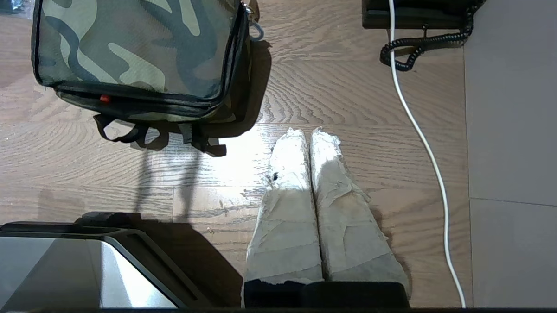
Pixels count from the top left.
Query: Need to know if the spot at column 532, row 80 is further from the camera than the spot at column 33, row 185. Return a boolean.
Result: False
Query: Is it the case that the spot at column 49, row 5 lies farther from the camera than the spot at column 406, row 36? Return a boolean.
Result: False
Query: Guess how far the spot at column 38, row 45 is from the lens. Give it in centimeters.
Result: Around 46.8 centimeters
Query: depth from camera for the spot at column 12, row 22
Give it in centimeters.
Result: Around 66.0 centimeters
